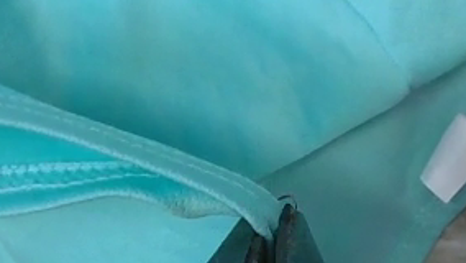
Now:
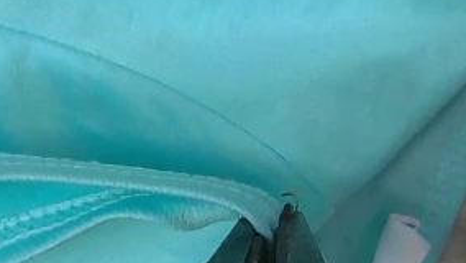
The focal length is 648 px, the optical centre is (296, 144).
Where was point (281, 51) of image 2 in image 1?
out of view
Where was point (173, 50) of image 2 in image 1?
out of view
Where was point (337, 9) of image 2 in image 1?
out of view
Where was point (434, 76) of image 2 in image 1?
out of view
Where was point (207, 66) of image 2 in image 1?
out of view
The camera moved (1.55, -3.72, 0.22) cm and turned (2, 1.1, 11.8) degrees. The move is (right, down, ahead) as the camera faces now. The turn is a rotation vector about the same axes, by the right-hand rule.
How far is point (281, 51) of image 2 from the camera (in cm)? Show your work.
Match in image 1: out of view, so can't triangulate
Estimated depth ~ 20.4 cm
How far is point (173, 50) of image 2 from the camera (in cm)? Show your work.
Match in image 1: out of view, so can't triangulate
Estimated depth ~ 20.4 cm
